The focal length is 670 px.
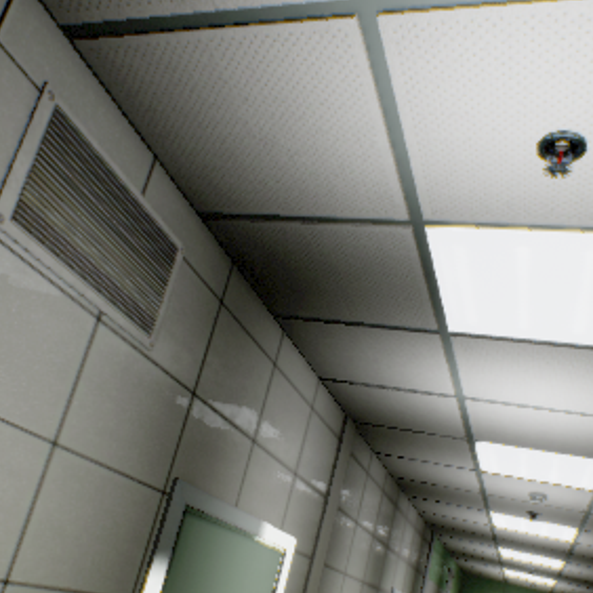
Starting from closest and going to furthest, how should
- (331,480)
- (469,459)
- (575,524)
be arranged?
(331,480) → (469,459) → (575,524)

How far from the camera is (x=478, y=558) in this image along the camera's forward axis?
12115 mm

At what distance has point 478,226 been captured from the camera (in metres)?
2.65

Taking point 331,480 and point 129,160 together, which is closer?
point 129,160

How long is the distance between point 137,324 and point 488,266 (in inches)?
57.4

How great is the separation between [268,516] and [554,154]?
285 centimetres

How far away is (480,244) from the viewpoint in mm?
2737

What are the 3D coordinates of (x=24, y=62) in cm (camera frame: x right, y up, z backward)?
(-82, 68, -213)

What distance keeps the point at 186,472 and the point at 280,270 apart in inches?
42.9

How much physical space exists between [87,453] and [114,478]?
23 cm

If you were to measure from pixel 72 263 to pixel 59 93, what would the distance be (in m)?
0.54

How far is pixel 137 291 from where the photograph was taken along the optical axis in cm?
268

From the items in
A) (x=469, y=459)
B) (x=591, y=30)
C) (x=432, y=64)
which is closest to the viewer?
(x=591, y=30)

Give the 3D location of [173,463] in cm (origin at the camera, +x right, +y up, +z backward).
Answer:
(-58, -79, -304)

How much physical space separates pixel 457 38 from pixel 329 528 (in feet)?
13.8

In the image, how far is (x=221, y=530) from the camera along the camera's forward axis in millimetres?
3510

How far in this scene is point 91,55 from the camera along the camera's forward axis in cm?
232

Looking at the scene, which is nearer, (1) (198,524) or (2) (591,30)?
(2) (591,30)

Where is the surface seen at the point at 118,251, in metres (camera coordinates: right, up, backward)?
(-0.67, 0.15, -2.56)

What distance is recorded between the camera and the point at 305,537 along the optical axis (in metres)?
4.84

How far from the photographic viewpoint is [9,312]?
2.09 metres

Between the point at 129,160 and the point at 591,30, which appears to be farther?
the point at 129,160

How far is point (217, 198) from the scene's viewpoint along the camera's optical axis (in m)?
2.92
